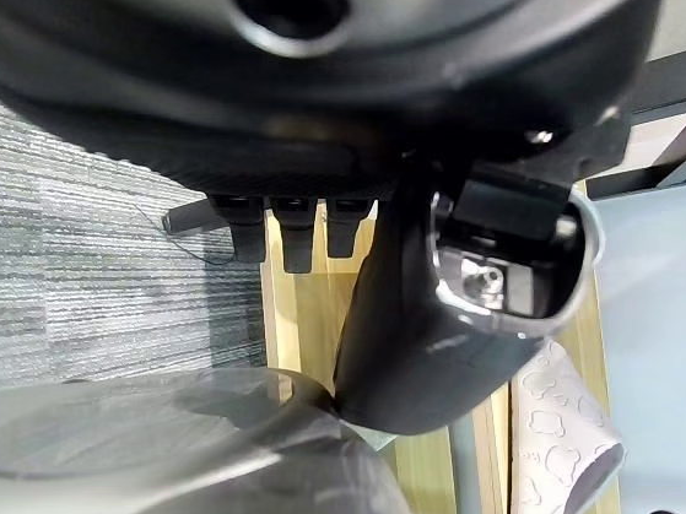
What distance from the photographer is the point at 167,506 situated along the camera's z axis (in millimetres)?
83

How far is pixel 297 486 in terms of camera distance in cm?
9.4

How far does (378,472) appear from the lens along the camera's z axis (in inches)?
4.21

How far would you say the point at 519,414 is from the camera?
251 mm

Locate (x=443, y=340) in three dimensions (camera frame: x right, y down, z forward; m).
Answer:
(0.018, 0.015, 0.065)

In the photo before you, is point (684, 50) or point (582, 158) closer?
point (582, 158)

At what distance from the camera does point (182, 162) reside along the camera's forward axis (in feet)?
0.219

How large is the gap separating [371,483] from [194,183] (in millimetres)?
91

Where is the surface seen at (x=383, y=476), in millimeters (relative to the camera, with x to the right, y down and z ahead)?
(12, 65, 108)

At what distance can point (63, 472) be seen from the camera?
10.8 centimetres

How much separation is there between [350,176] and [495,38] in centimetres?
3.7

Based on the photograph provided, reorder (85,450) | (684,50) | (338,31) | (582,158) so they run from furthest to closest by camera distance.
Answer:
(684,50) > (85,450) > (582,158) > (338,31)

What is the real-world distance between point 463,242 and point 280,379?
0.397ft

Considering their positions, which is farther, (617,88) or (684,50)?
(684,50)

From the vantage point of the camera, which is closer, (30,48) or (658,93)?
(30,48)

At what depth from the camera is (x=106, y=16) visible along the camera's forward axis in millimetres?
41

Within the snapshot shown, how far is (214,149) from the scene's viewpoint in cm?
6.3

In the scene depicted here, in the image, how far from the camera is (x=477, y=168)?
0.063 meters

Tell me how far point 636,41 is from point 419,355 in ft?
0.196

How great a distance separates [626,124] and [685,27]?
168 mm

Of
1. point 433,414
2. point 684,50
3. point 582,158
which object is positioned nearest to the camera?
point 582,158

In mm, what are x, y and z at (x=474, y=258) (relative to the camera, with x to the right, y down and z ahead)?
(23, 0, 66)

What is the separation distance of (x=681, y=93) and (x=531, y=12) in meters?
0.213
